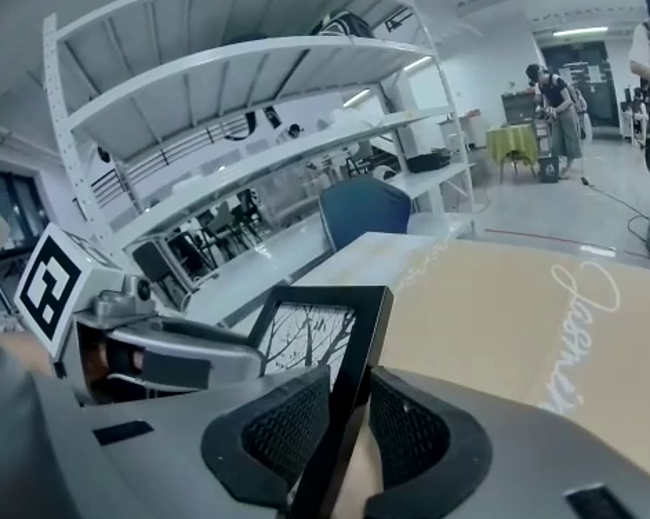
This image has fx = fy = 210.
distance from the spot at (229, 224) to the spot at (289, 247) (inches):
77
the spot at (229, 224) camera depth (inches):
101
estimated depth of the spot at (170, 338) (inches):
5
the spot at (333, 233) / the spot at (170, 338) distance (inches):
26
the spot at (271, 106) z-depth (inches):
47
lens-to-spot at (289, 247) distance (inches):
38
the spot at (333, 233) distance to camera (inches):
30
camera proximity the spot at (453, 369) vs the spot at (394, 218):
spot at (453, 369)
